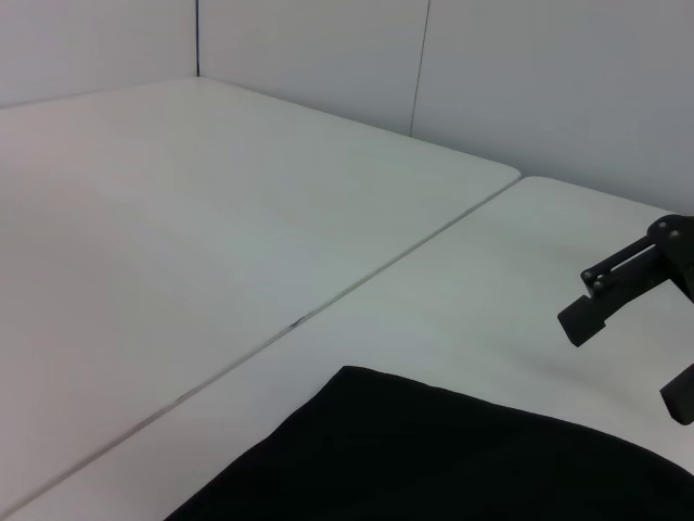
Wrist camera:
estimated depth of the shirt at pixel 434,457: 368 mm
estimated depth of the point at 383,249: 612 mm
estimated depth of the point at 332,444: 371 mm
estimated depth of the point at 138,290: 508 mm
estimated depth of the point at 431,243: 631 mm
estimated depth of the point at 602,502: 349 mm
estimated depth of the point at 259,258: 572 mm
